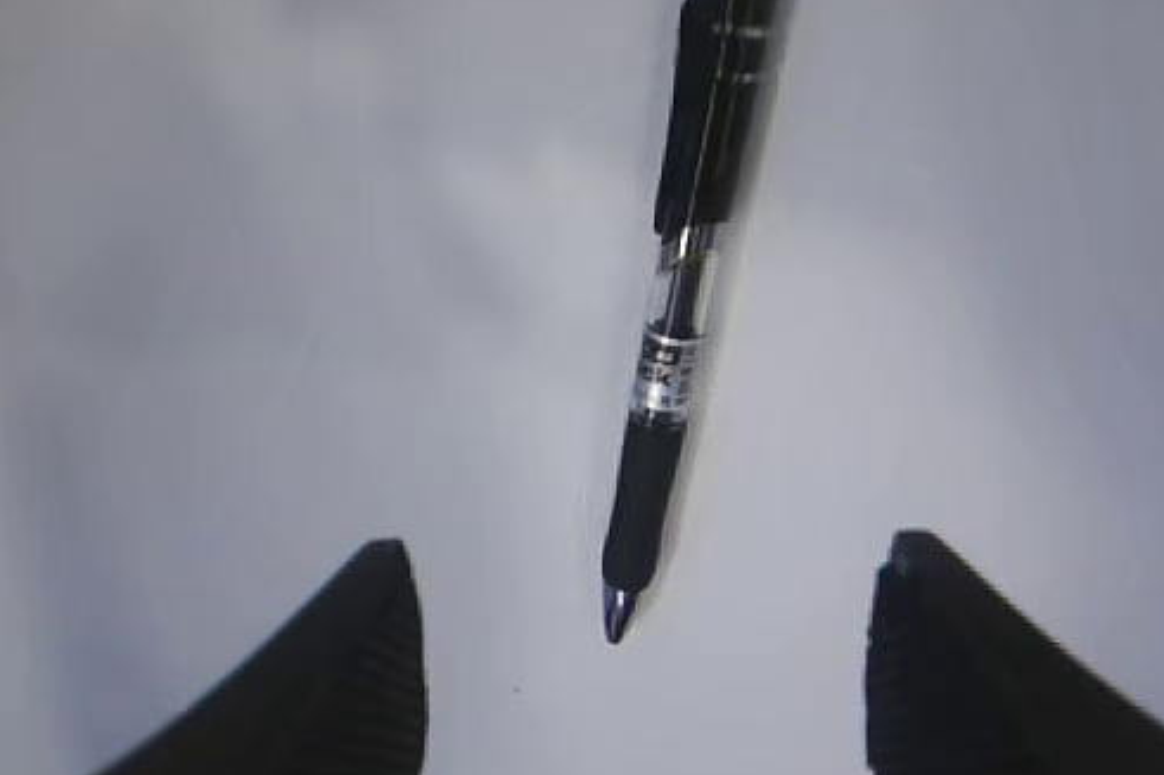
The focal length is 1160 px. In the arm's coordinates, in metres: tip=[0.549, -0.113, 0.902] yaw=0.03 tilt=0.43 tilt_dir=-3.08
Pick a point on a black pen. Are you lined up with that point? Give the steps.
Black pen: at (728, 13)
Going straight down, the gripper lands at: (867, 238)
Offset right in the picture ≈ -0.026 m
Offset up in the picture ≈ 0.039 m
Picture right, in the arm's axes = (cos(yaw), sin(yaw)) = (cos(0.03), sin(0.03)) = (1.000, 0.030)
Picture up, in the arm's axes = (-sin(yaw), cos(yaw)) = (-0.030, 1.000)
Move = offset right × picture right + offset up × picture up = -0.026 × (1.000, 0.030) + 0.039 × (-0.030, 1.000) = (-0.027, 0.038) m
Target = tip + move = (0.549, -0.113) + (-0.027, 0.038) = (0.522, -0.075) m
Distance to move = √((-0.027)² + 0.038²) = 0.047 m
Lined up (within 0.02 m)? 0.047 ≥ 0.02, so no
